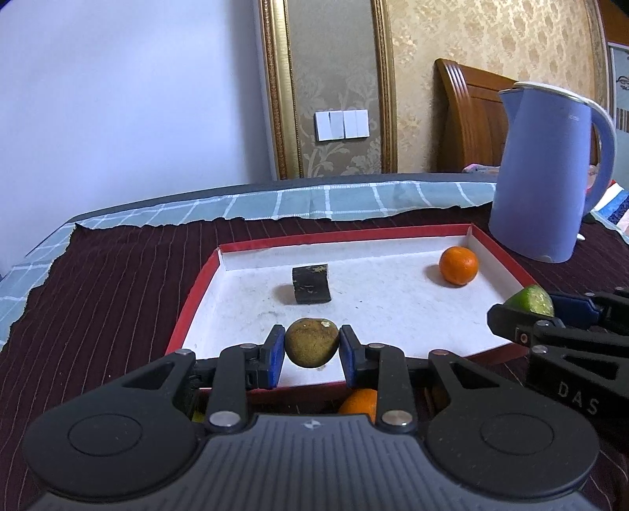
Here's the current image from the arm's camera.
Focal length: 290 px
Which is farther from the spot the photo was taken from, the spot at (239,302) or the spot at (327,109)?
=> The spot at (327,109) is the farther one.
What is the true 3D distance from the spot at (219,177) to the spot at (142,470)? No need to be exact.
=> It's about 37 inches.
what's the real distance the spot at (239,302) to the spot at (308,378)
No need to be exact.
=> Roughly 5 inches in a straight line.
